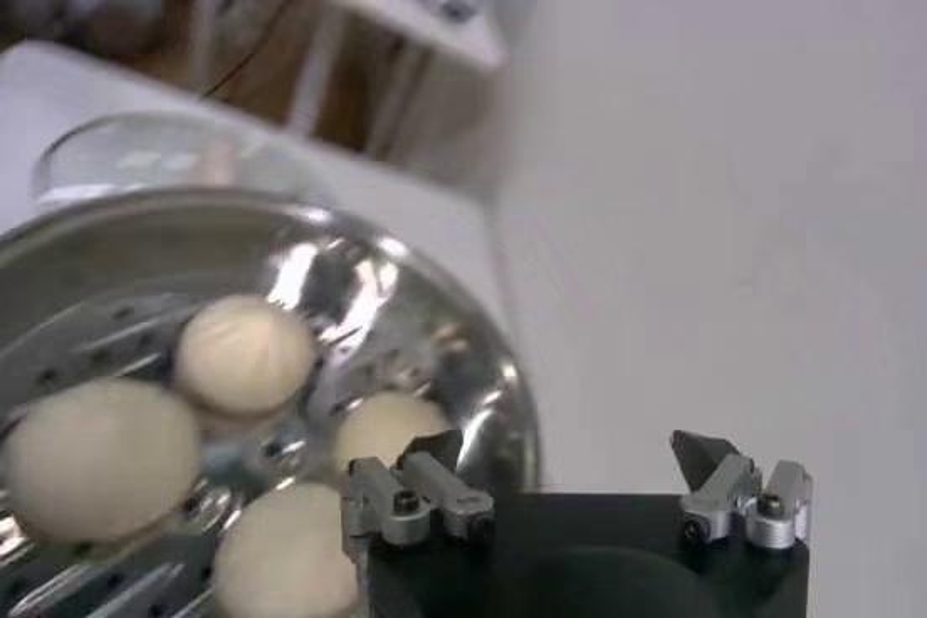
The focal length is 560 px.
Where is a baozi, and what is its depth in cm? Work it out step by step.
Pixel: (246, 355)
Endpoints: (219, 411), (270, 303)
Size in pixels = sqrt((270 - 219)^2 + (411 - 303)^2) = 119 px
Actual size: about 7.2 cm
Distance = focal length * actual size / size in pixels = 560 * 7.2 / 119 = 33.9 cm
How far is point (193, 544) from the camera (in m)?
0.291
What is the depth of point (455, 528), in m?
0.145
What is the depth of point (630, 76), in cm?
67.2
